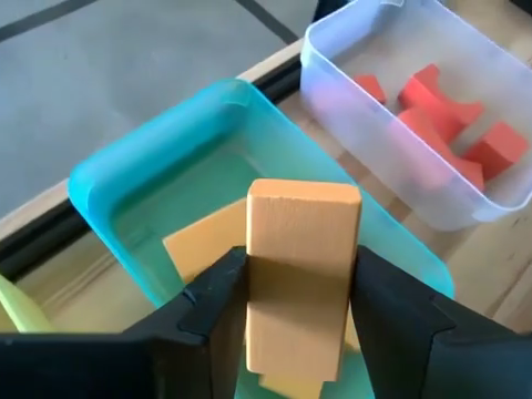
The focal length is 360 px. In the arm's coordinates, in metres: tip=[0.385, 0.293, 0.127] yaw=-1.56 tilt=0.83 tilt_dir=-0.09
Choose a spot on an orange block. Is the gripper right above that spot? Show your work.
Orange block: at (300, 282)
Spot straight below the gripper: (300, 265)
Gap right in the image ≈ -0.002 m
Gap up in the image ≈ -0.008 m
Image right, in the arm's axes = (cos(yaw), sin(yaw)) = (cos(-1.56), sin(-1.56)) = (0.011, -1.000)
Image up, in the arm's axes = (-sin(yaw), cos(yaw)) = (1.000, 0.011)
Move = gap right × image right + gap up × image up = -0.002 × (0.011, -1.000) + (-0.008) × (1.000, 0.011) = (-0.008, 0.002) m
Goal = tip + move = (0.385, 0.293) + (-0.008, 0.002) = (0.377, 0.295) m
Length of the move = √((-0.008)² + 0.002²) = 0.008 m
Lined up (within 0.02 m)? 0.008 < 0.02, so yes
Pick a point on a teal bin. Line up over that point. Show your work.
Teal bin: at (142, 182)
Spot straight below the gripper: (300, 265)
Gap right in the image ≈ -0.084 m
Gap up in the image ≈ 0.090 m
Image right, in the arm's axes = (cos(yaw), sin(yaw)) = (cos(-1.56), sin(-1.56)) = (0.011, -1.000)
Image up, in the arm's axes = (-sin(yaw), cos(yaw)) = (1.000, 0.011)
Move = gap right × image right + gap up × image up = -0.084 × (0.011, -1.000) + 0.090 × (1.000, 0.011) = (0.089, 0.085) m
Goal = tip + move = (0.385, 0.293) + (0.089, 0.085) = (0.474, 0.378) m
Length of the move = √(0.089² + 0.085²) = 0.123 m
Already lined up (within 0.02 m)? 0.123 ≥ 0.02, so no
